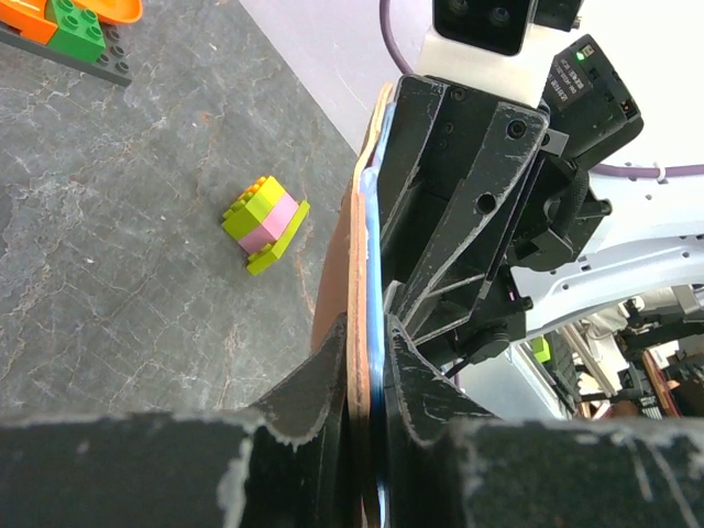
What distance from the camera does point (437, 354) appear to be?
0.489 meters

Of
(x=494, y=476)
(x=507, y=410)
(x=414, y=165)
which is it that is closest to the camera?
(x=494, y=476)

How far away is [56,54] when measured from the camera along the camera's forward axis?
13.40 inches

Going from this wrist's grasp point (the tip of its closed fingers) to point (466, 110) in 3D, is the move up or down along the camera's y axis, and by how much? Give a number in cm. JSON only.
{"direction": "up", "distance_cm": 8.5}

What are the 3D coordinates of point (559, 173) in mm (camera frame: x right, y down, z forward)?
(134, -58, 300)

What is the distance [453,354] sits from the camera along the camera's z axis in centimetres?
48.5

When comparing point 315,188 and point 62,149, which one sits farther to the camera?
point 315,188

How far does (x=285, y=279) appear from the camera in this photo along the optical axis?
0.435 metres

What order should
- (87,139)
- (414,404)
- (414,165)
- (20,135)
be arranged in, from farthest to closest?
(87,139), (20,135), (414,165), (414,404)

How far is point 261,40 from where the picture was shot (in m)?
0.633

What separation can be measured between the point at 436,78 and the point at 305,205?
0.866 feet

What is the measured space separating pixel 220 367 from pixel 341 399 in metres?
0.266

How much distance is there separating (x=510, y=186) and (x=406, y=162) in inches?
1.72

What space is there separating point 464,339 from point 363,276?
387mm

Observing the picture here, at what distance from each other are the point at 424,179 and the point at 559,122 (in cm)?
10.5

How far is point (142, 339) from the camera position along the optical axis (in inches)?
11.67

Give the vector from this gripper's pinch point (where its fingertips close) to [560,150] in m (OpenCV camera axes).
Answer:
(0.089, -0.070, 0.060)

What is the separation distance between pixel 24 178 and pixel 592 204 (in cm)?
36.5

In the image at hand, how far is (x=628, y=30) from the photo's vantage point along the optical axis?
1.914ft

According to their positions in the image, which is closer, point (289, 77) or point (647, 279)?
point (647, 279)

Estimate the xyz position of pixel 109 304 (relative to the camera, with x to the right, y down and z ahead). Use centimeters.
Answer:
(-14.5, 2.4, 29.0)

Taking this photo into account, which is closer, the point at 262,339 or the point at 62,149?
the point at 62,149

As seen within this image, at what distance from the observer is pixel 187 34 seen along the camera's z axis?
49.7 centimetres

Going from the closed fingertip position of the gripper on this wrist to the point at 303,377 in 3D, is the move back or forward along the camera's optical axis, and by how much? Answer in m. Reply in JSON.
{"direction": "back", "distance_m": 0.054}

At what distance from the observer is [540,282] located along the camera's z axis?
436 millimetres

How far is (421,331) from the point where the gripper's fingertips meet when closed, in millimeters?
65

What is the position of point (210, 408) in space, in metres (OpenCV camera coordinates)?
(-0.091, 0.093, 0.310)
